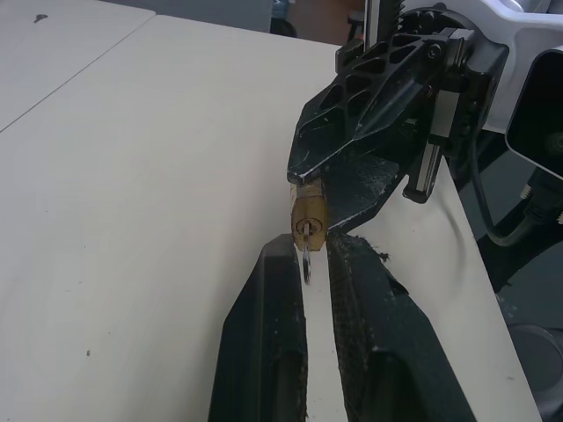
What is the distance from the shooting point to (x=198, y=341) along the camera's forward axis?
0.183m

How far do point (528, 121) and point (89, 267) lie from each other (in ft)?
0.745

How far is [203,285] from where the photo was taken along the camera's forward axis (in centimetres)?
20.7

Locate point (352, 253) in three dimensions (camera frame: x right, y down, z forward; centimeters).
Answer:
(1.6, 0.9, 8.0)

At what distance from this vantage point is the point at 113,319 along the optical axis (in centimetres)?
18.4

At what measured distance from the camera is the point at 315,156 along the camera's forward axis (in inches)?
3.77

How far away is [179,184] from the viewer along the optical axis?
26.4 cm

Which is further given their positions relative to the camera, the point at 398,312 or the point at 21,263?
the point at 21,263

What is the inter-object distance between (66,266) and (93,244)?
0.020m

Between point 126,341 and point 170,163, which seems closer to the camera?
point 126,341

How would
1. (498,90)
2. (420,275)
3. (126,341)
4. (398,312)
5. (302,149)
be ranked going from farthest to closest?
(420,275)
(126,341)
(498,90)
(302,149)
(398,312)

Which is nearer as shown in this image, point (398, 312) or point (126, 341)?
point (398, 312)

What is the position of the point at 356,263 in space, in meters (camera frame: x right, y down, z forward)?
(0.017, 0.011, 0.077)

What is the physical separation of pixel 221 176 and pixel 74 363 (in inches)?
6.29

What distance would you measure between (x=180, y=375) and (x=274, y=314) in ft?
0.434

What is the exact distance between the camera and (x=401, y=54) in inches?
4.46

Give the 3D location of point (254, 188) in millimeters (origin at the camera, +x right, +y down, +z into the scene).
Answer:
(-21, -19, 273)

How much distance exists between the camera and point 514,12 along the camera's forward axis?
0.115m

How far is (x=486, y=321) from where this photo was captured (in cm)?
21.9

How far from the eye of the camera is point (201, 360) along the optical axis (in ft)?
0.581

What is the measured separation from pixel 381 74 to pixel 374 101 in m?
0.012

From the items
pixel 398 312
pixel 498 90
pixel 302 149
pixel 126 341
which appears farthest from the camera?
pixel 126 341

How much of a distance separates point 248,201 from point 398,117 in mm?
169
